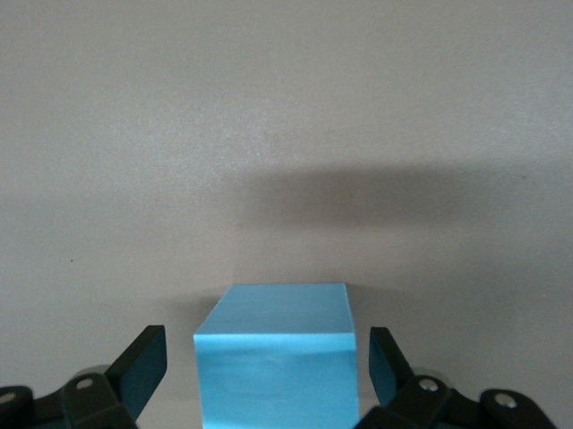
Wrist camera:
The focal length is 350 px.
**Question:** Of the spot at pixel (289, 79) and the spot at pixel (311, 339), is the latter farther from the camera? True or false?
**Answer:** False.

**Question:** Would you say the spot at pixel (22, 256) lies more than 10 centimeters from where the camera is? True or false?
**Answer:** True.

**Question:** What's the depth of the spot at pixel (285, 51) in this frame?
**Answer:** About 17.0 centimeters.

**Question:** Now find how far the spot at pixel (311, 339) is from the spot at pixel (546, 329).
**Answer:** About 13.9 centimeters.

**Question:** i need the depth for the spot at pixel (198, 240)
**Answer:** About 18.6 centimeters.

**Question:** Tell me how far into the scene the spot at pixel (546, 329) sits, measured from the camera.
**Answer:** About 17.7 centimeters.

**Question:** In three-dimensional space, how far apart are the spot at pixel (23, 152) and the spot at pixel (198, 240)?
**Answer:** About 10.7 centimeters.

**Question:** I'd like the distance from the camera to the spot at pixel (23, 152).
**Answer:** About 18.7 centimeters.

